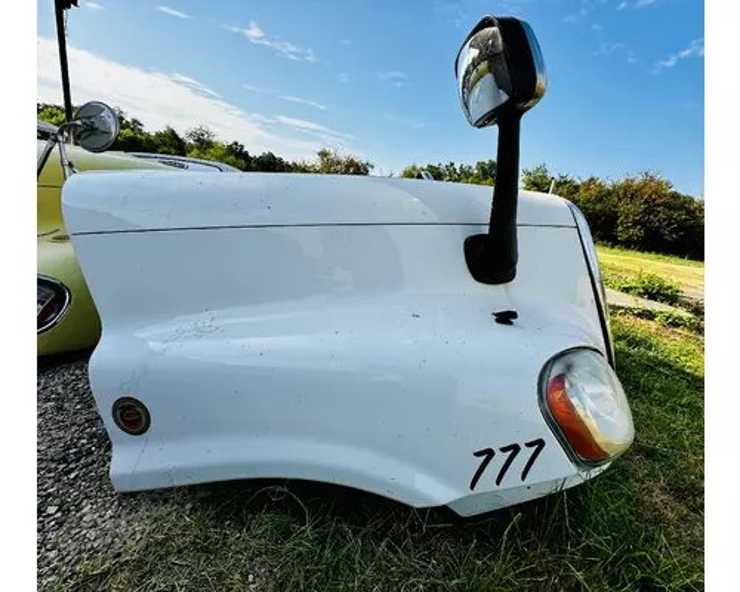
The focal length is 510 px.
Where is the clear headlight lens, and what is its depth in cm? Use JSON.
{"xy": [586, 406], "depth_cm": 143.1}
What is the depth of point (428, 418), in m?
1.412
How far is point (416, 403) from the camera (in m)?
1.412
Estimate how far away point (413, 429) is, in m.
1.412
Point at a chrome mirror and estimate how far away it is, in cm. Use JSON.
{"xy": [499, 102], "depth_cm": 142.6}
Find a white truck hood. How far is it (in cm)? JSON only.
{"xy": [284, 202], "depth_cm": 159.4}
